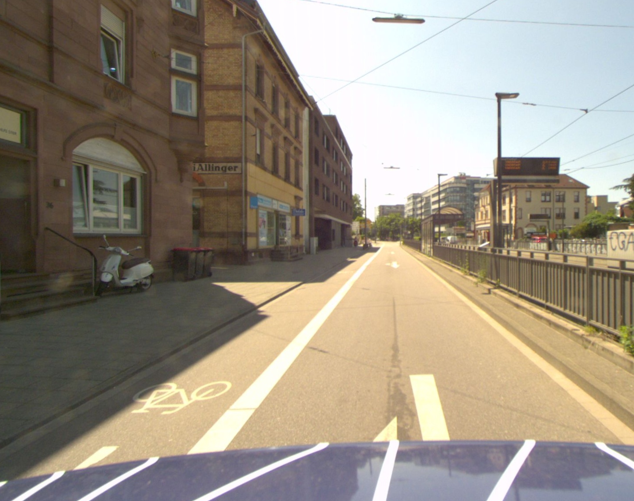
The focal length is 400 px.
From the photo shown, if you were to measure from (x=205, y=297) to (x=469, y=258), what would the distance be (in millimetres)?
7768

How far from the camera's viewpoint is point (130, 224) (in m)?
13.0

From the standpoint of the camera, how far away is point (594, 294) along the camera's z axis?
436 centimetres

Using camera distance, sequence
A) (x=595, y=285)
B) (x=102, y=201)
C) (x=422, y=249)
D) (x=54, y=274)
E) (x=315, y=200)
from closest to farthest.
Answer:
(x=595, y=285) → (x=54, y=274) → (x=102, y=201) → (x=422, y=249) → (x=315, y=200)

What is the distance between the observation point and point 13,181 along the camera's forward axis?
938 cm

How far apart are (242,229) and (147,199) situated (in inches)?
331

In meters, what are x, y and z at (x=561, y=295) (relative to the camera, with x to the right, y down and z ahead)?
(3.58, 0.67, 5.31)

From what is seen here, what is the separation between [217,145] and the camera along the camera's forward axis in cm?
2147

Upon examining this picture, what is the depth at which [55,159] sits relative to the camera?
9786 millimetres

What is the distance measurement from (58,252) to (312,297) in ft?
18.8

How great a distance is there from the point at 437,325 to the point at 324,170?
37.1 meters

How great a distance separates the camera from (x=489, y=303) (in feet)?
26.9

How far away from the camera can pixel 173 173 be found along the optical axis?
14.3 meters

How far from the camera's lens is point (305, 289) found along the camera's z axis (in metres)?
13.5

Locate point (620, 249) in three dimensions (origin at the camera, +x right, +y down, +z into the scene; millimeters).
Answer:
(3341, 2, 3844)

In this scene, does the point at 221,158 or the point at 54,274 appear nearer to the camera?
the point at 54,274

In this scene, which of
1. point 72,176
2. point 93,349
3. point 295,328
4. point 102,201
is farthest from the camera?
point 102,201

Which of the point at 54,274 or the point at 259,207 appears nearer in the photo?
the point at 54,274

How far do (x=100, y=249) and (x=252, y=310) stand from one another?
451 centimetres

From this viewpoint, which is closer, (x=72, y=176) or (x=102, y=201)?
(x=72, y=176)

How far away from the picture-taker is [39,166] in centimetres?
947

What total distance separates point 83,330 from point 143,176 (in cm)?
650

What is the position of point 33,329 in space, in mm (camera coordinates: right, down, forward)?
(-4520, 1293, 7743)
